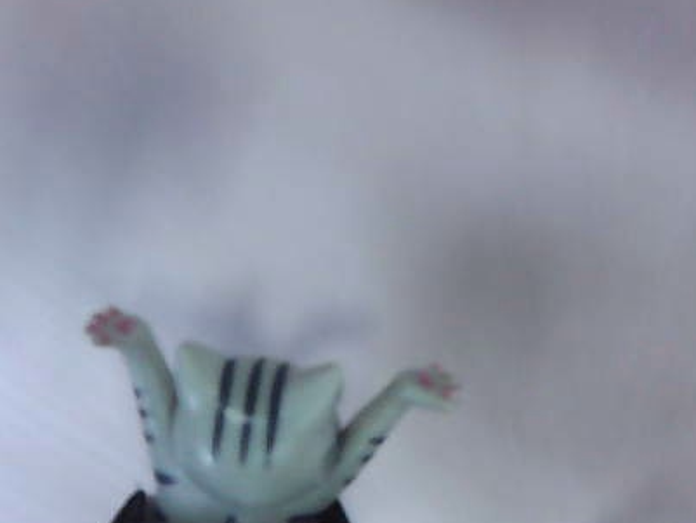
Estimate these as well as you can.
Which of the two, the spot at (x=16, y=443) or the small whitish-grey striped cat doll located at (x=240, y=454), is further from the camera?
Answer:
the spot at (x=16, y=443)
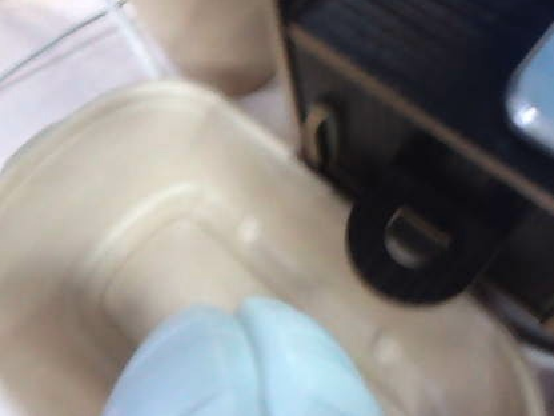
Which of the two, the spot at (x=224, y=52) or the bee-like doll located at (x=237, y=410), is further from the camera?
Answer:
the spot at (x=224, y=52)
